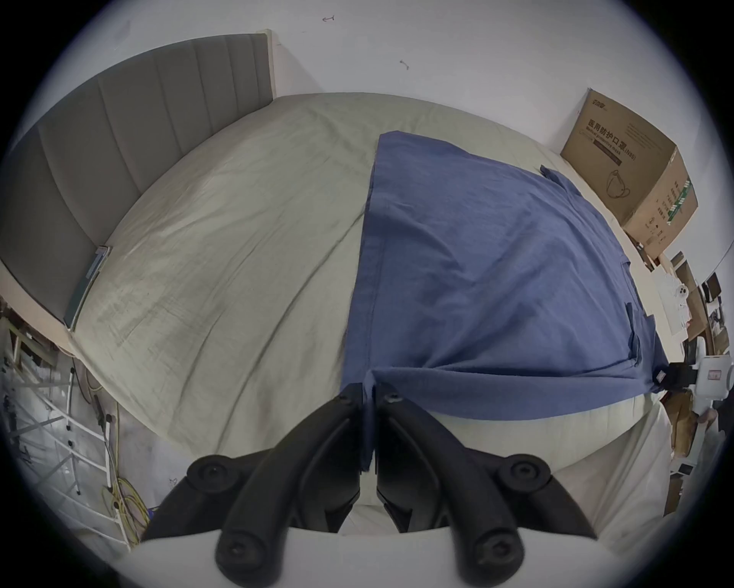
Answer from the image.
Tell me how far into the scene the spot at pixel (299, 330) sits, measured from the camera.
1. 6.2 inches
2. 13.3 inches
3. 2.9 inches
1.
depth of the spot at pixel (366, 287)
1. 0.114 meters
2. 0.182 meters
2.
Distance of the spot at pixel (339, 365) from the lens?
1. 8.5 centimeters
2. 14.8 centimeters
2.
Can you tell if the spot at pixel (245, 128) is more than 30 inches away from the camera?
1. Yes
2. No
2.
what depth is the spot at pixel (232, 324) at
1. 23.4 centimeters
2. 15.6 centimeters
2.
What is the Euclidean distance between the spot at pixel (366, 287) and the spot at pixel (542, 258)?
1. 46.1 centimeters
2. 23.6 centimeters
2.
